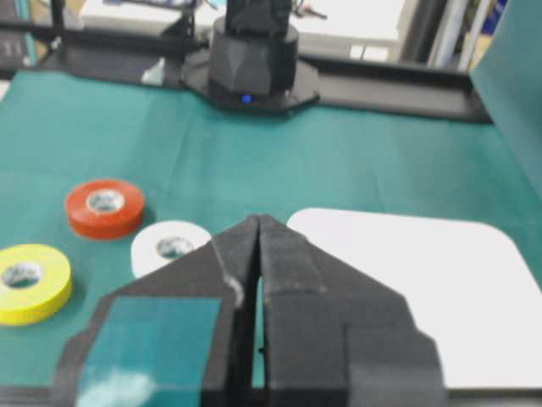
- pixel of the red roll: 105,207
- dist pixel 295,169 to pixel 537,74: 353 millimetres
